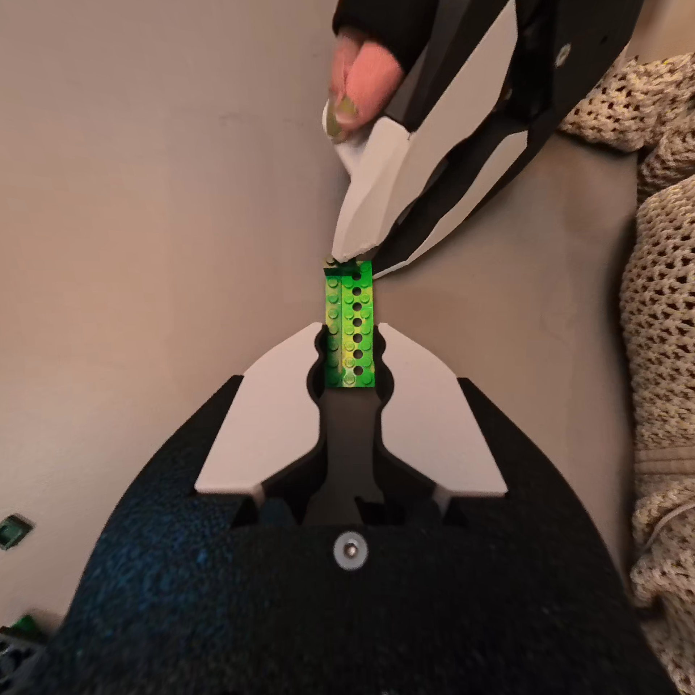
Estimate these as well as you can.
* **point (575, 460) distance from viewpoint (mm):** 186
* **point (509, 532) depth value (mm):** 56
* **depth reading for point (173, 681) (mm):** 37
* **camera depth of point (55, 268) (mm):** 118
